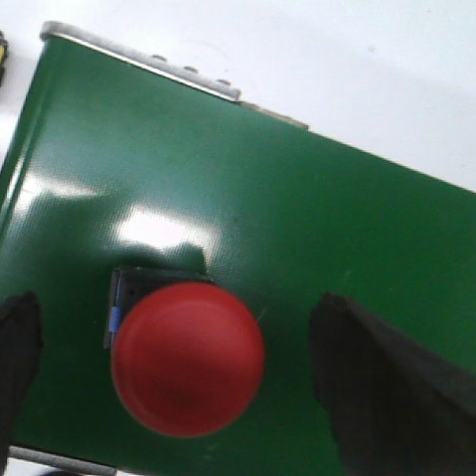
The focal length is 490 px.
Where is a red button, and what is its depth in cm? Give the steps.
Position in the image: (189, 361)
Edge pixels: (187, 283), (187, 436)
Size in the image = 436 - 283 = 153 px
Physical size ≈ 4.0 cm
Depth = focal length × physical size / size in the image = 490 × 4.0 / 153 = 12.8 cm
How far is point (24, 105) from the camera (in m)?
0.19
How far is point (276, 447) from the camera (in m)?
0.20
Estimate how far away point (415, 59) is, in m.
0.28
